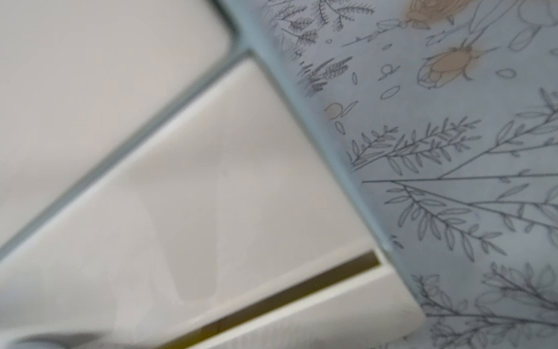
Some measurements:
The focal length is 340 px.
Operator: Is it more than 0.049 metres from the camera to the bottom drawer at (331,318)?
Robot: Yes.
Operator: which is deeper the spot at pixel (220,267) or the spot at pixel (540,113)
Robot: The spot at pixel (540,113).
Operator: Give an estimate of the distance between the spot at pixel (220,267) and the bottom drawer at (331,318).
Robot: 0.040 metres.
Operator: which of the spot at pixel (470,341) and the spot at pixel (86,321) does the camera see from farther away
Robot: The spot at pixel (470,341).
